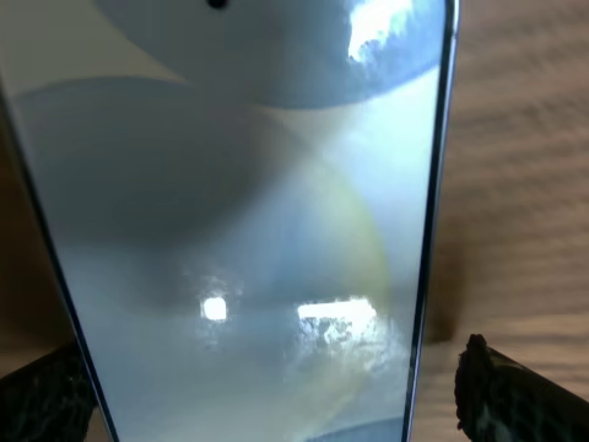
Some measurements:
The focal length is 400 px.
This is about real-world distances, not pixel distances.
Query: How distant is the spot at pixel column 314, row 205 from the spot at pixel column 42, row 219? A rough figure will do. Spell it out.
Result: five centimetres
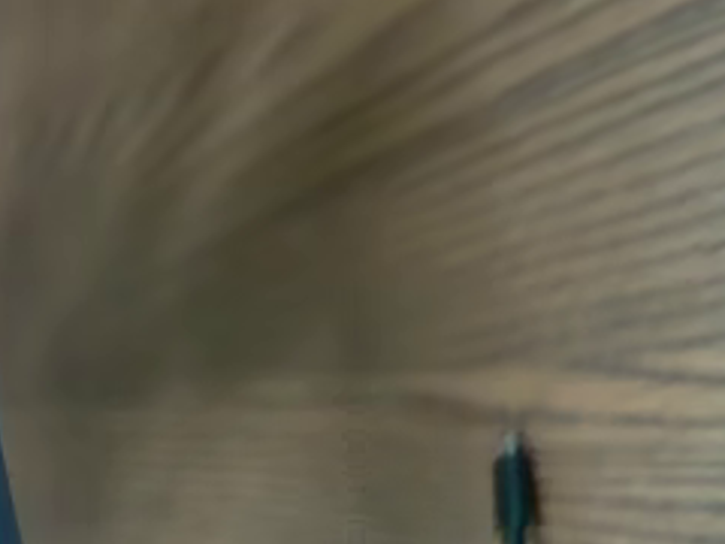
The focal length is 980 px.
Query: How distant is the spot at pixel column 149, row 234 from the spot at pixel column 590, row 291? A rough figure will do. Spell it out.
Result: twenty centimetres
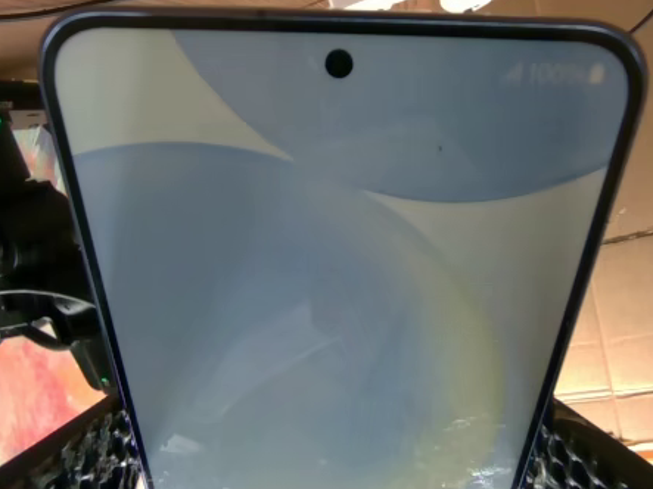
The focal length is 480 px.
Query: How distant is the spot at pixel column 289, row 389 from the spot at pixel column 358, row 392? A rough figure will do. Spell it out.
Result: one centimetre
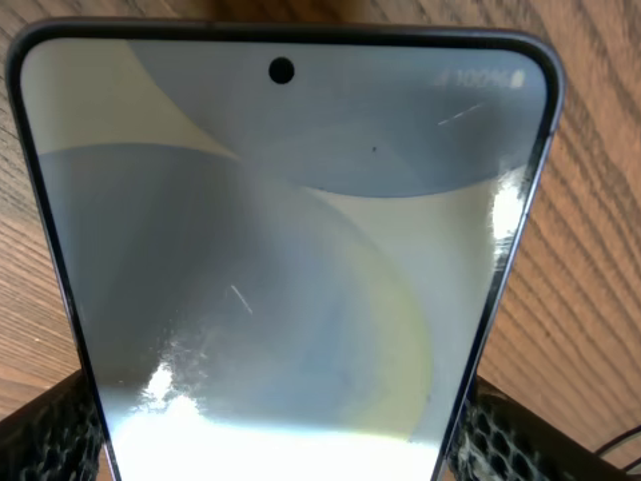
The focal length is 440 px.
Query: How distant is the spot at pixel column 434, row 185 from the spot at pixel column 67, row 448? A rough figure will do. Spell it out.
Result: eight centimetres
